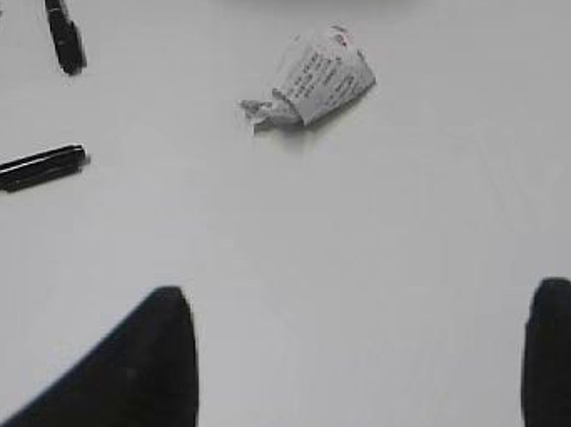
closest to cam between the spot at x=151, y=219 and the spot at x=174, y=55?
spot at x=151, y=219
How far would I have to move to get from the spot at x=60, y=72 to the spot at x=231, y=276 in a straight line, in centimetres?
18.0
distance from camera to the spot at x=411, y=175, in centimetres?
40.9
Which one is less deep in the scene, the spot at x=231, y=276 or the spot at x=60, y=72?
spot at x=231, y=276
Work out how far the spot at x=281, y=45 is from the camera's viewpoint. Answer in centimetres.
47.7
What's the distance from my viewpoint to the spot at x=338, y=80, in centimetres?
43.2
